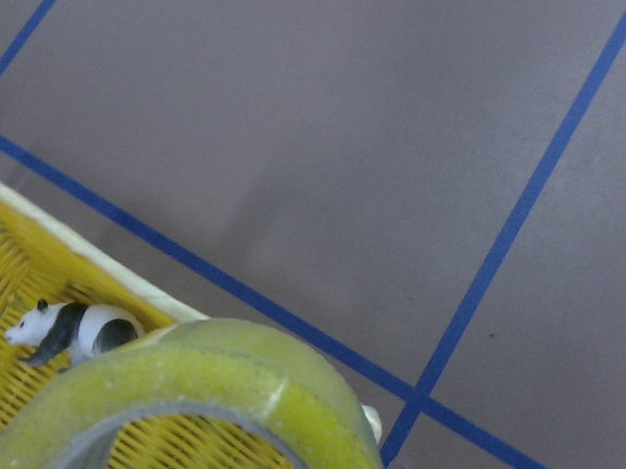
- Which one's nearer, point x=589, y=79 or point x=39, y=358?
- point x=39, y=358
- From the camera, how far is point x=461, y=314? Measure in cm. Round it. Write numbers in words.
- thirty-two centimetres
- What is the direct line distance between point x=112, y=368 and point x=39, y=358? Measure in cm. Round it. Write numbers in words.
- twenty-three centimetres
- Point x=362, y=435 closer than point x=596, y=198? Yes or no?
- yes
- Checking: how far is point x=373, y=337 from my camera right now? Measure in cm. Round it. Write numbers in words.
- thirty-three centimetres
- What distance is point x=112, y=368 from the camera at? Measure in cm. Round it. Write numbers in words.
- eleven centimetres
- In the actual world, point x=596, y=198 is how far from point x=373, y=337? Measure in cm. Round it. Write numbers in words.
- eighteen centimetres
